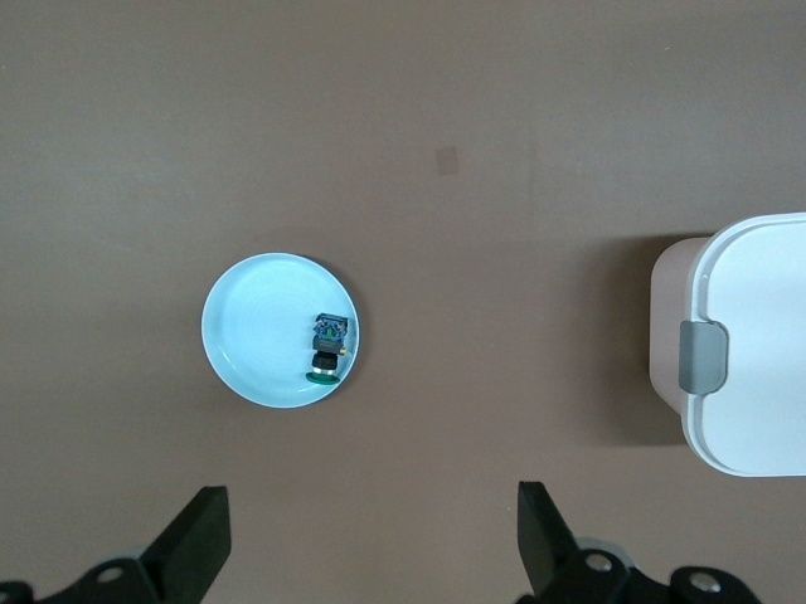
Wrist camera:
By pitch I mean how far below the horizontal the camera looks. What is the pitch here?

81 deg

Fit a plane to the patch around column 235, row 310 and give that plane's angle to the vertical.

87 deg

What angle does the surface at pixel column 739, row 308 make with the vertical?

88 deg

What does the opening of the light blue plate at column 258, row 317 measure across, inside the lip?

7 inches

